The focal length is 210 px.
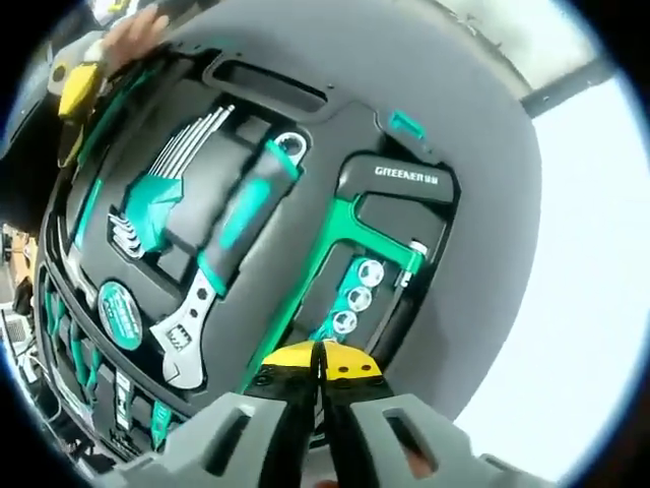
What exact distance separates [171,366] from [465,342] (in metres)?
0.267

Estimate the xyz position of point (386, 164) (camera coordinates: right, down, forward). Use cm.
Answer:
(4.4, -5.5, 13.7)

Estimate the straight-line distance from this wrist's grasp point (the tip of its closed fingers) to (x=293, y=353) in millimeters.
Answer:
46

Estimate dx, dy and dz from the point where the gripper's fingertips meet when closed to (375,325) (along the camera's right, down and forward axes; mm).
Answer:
(23, -1, 4)

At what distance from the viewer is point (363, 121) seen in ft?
0.449

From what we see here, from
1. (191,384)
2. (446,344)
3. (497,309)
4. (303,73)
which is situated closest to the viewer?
(191,384)

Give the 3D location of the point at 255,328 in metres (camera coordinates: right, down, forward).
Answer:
(-0.041, 0.052, 0.119)

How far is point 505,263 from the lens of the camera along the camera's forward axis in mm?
189

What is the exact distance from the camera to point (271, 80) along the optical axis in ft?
0.421

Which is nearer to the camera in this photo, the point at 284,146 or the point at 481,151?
the point at 284,146

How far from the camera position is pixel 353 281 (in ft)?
0.431

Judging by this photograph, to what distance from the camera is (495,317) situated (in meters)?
0.186

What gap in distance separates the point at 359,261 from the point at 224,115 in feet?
0.458

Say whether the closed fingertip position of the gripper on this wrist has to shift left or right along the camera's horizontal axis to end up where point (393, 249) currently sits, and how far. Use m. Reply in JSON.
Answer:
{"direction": "right", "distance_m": 0.036}

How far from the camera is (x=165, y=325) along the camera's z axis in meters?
0.108

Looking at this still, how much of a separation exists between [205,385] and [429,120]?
307 millimetres

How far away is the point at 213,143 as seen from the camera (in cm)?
11.9

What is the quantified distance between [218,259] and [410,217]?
0.424 feet

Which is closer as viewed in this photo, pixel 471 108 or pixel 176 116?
pixel 176 116

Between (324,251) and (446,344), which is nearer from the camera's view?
(324,251)

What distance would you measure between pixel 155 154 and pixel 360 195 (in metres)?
0.153

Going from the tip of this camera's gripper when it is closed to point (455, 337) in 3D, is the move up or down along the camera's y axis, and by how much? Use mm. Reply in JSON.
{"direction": "down", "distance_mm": 36}

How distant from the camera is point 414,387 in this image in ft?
0.499

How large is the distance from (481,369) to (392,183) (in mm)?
266

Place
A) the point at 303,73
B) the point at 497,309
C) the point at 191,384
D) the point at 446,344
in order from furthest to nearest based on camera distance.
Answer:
the point at 497,309 → the point at 446,344 → the point at 303,73 → the point at 191,384

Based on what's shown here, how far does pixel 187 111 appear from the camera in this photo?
0.382 feet

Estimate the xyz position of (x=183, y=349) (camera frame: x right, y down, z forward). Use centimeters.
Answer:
(-9.4, 7.1, 10.9)
